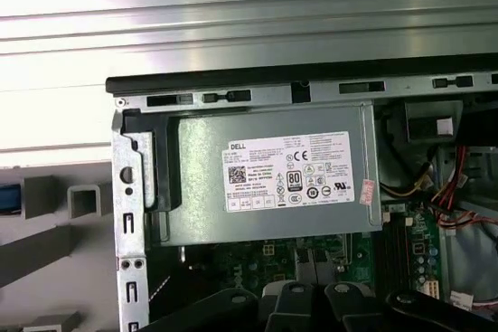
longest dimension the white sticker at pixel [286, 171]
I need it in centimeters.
7.6 centimetres

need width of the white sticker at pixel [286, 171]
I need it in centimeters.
4.2 centimetres

